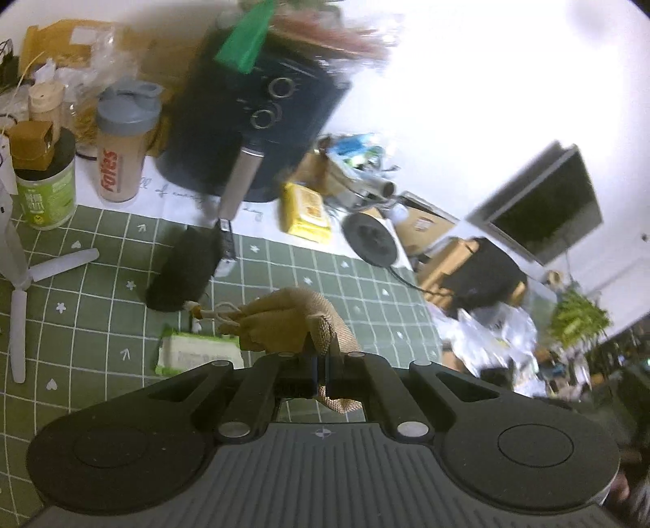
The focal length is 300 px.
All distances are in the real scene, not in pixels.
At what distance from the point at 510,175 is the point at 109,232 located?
4.423 feet

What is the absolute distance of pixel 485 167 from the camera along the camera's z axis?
3.318 ft

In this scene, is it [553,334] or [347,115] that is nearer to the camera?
[347,115]

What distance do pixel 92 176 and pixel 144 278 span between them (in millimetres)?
223

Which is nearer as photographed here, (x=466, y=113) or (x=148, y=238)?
(x=148, y=238)

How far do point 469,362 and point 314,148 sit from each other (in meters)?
0.678

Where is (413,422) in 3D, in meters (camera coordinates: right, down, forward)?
(0.021, 0.035, 0.061)

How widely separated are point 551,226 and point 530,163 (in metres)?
0.474

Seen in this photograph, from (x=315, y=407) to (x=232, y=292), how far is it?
20.9 cm

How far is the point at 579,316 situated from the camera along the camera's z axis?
1.079 m

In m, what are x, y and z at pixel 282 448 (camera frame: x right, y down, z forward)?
(-0.008, 0.037, 0.054)

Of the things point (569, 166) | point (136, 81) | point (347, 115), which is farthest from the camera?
point (569, 166)

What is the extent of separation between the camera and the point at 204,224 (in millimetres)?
472

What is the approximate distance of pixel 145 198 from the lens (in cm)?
42.8

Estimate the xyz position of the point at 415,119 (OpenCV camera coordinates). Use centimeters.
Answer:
(28.8, -46.7, 81.9)

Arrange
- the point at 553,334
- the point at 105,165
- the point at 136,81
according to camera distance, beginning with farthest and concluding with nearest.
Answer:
the point at 553,334, the point at 105,165, the point at 136,81

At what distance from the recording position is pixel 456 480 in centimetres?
4.3

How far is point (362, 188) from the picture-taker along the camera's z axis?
567mm

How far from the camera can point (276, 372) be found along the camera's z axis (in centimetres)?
8.9

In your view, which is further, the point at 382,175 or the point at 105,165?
the point at 382,175

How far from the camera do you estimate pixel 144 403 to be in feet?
0.201

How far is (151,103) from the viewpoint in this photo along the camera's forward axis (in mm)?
281

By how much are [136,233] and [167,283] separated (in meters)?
0.123
